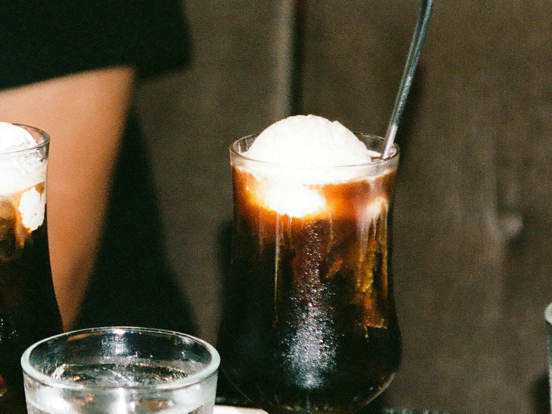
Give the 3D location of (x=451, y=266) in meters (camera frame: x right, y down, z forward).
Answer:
(0.18, 0.06, 1.36)

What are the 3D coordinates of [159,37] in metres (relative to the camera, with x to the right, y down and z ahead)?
(-0.11, -0.16, 1.19)

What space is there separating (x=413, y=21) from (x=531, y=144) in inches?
6.8

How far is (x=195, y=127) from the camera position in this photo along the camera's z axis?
144cm

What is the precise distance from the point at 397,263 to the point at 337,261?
0.71 m

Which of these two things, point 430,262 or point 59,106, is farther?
point 430,262

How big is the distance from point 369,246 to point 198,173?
0.79 meters

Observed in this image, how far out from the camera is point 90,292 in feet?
4.25

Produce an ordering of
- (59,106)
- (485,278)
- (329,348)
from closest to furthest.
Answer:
1. (329,348)
2. (59,106)
3. (485,278)

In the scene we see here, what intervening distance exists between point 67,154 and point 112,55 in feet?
0.33

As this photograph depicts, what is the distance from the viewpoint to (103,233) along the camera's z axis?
1.29m

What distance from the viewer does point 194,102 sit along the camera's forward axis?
143 cm

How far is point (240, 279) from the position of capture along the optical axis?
69 cm

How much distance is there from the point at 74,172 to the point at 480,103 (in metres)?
0.43

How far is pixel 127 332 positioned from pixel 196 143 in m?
0.82

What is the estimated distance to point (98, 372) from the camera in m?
0.63

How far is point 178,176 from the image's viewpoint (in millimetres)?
1463

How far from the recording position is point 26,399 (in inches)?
24.5

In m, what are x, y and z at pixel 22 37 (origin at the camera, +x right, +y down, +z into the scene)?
(-0.23, -0.16, 1.15)

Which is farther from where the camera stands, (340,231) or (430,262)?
(430,262)

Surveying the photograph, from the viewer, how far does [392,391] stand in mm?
1405

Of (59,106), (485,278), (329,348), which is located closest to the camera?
(329,348)

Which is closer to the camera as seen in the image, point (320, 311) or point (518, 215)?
point (320, 311)
